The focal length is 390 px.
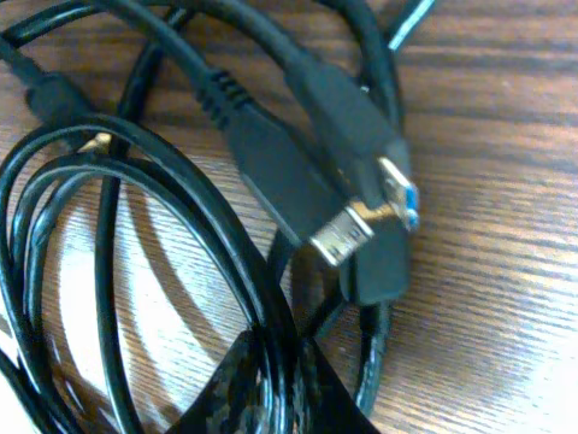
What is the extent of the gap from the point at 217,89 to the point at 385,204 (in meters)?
0.04

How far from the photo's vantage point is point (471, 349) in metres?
0.09

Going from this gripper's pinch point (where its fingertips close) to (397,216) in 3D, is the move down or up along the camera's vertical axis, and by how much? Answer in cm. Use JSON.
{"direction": "up", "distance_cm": 3.5}

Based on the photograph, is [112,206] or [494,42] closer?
[494,42]

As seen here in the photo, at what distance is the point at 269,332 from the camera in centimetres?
9.4

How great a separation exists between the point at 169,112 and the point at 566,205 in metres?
0.11

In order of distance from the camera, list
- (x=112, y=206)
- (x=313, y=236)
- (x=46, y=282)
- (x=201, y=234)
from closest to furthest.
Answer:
(x=313, y=236)
(x=201, y=234)
(x=112, y=206)
(x=46, y=282)

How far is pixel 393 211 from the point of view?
3.09 inches

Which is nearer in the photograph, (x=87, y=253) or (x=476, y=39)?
(x=476, y=39)

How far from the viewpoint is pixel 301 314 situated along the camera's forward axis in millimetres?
108

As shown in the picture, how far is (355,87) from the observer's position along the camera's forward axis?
0.08 m

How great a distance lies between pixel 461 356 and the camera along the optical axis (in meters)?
0.09

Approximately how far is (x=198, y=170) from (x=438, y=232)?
6.0 centimetres

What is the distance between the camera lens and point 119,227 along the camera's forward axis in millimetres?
133

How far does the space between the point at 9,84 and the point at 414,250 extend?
16.1 cm

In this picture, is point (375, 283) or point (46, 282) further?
point (46, 282)

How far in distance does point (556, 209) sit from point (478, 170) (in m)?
0.02

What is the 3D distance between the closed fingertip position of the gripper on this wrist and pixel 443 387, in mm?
41

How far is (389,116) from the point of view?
89 mm

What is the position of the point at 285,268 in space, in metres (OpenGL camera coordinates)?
(-0.001, -0.014, -0.108)

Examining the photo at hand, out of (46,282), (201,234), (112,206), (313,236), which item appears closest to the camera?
(313,236)

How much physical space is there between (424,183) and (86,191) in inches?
4.45

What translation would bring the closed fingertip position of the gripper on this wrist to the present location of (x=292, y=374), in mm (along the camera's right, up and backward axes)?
(3, -4, -2)

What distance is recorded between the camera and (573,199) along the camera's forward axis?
0.267 feet

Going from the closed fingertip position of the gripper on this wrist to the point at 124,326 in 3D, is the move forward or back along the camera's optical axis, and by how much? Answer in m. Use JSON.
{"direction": "forward", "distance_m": 0.042}

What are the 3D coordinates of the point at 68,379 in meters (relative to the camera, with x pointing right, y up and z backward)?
(-0.089, -0.065, -0.154)

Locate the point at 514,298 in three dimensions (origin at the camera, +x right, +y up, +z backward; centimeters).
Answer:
(5.0, -1.8, -8.8)
